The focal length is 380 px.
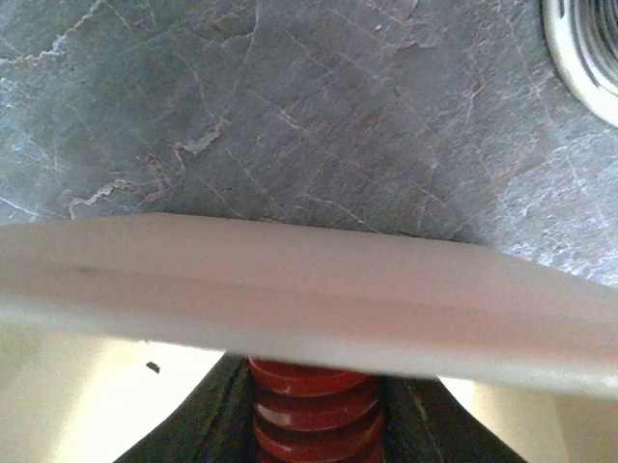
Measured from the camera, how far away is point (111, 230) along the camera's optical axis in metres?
0.076

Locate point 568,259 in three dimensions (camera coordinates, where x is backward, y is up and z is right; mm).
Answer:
(-95, -6, 66)

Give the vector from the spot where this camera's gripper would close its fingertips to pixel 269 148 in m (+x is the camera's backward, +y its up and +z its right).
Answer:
(-0.001, 0.055, -0.010)

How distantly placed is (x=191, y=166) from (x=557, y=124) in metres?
0.090

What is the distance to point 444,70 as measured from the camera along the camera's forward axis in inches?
3.51

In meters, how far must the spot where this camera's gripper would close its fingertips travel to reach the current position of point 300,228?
0.035

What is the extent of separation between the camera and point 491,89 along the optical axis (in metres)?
0.089

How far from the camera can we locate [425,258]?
76 mm

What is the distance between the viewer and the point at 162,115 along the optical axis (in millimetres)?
97

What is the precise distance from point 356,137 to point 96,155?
6.9 centimetres

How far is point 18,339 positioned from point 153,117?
0.255 ft

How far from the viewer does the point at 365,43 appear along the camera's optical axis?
0.090 meters

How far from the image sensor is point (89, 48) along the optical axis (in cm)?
9.6

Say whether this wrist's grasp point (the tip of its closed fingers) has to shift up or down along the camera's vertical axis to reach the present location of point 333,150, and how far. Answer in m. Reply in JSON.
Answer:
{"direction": "up", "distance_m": 0.054}

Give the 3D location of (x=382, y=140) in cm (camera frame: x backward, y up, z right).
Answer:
(-9.4, 2.4, 1.9)

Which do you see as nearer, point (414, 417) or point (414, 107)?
point (414, 417)

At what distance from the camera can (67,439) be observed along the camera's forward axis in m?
0.121

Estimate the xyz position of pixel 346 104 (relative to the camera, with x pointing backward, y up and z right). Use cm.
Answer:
(-9.3, 3.2, 1.0)

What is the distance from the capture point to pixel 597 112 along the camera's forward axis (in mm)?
87

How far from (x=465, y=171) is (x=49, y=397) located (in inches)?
5.37

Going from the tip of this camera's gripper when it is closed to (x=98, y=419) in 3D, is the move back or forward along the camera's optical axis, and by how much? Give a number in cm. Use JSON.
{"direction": "forward", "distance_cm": 2.4}

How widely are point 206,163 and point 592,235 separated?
0.098m

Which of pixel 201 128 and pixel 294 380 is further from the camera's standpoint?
pixel 201 128

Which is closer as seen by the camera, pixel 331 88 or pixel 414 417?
pixel 414 417

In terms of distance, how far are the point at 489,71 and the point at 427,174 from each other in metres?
0.027
